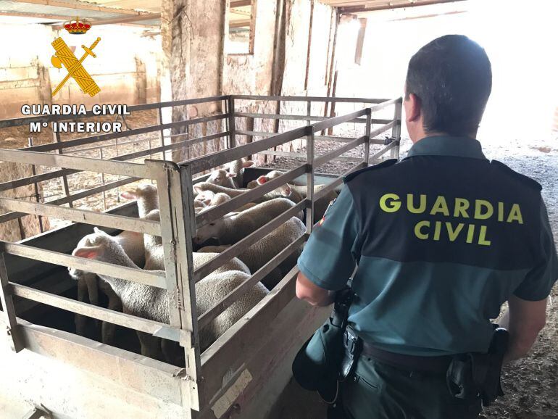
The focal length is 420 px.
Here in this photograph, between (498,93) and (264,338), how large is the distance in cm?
2215

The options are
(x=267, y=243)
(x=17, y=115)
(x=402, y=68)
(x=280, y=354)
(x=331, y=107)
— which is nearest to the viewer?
(x=280, y=354)

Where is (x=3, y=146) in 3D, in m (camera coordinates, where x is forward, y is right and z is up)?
(10.00, -6.53, 1.50)

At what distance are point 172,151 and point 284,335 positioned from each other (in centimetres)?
369

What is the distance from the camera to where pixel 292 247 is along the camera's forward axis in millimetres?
2633

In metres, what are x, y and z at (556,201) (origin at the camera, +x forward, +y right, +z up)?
(6.37, 4.19, 0.13)

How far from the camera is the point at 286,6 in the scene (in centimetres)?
754

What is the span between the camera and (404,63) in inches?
885

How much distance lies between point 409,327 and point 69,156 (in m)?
1.36

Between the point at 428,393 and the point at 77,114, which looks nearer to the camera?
the point at 428,393

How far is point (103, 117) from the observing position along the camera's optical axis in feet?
50.1

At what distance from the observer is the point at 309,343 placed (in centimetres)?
162

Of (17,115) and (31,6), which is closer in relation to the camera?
(31,6)

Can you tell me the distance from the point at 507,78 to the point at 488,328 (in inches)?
878

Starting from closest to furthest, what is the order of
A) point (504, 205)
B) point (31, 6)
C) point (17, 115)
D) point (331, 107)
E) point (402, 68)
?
point (504, 205) → point (31, 6) → point (331, 107) → point (17, 115) → point (402, 68)

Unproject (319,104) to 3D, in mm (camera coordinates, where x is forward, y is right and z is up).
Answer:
(10734, 1024, 2667)

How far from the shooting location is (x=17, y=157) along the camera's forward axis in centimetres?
171

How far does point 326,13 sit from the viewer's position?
388 inches

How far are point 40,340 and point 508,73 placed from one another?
22475mm

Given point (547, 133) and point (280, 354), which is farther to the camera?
point (547, 133)

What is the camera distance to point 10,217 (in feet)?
8.42

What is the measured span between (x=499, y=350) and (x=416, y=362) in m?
0.29

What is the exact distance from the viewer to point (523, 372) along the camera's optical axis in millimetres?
2965
